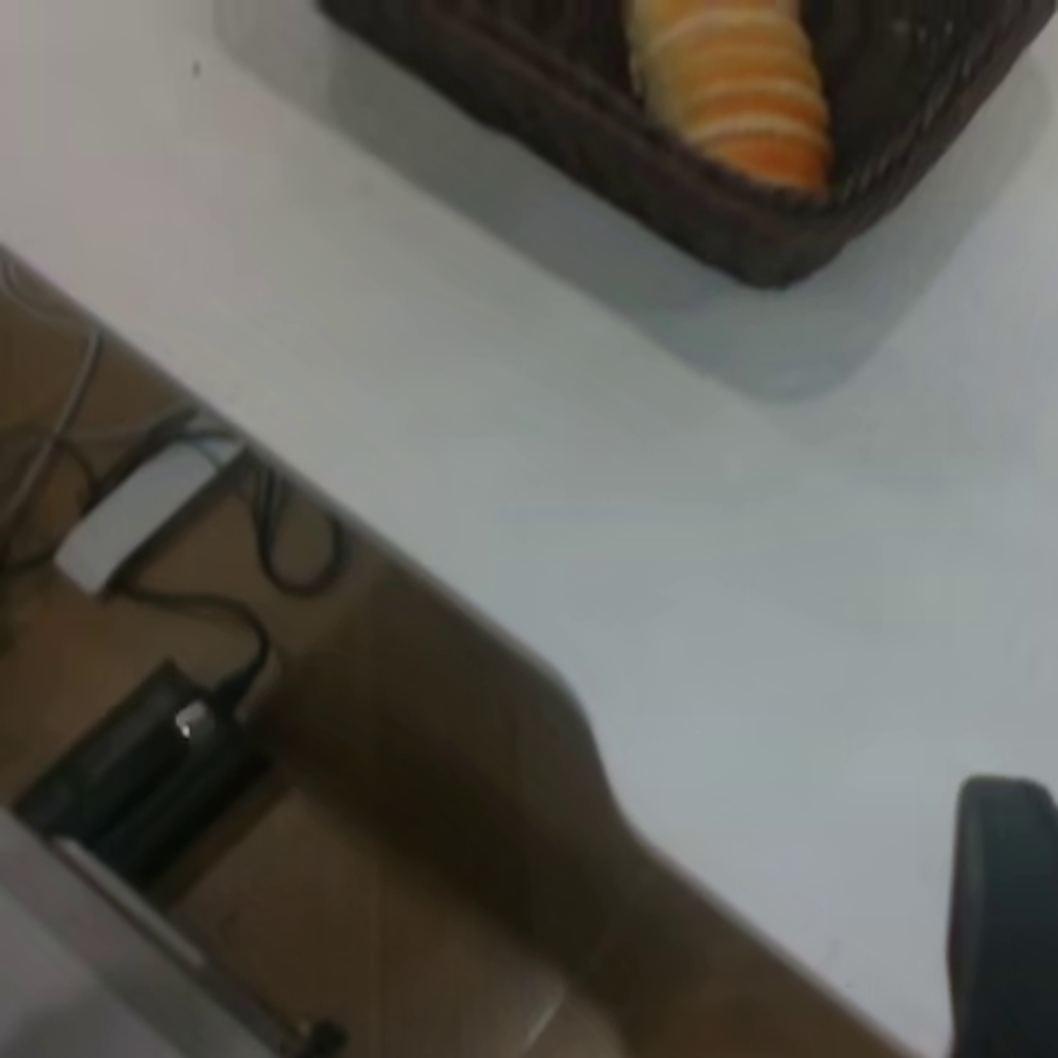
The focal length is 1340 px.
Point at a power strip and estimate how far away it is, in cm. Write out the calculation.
Location: (146, 519)
Edge pixels: (126, 479), (171, 531)
Size in the image = √((171 - 126)² + (531 - 479)²) = 69 px
Actual size ≈ 7.1 cm
Depth = focal length · actual size / size in the image = 1340 · 7.1 / 69 = 137.9 cm
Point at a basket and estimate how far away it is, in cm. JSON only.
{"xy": [750, 210], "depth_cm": 40.0}
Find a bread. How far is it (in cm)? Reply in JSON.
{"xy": [739, 89], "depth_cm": 45.7}
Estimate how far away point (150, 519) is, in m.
1.371
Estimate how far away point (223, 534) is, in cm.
138.3
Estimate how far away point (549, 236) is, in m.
0.502
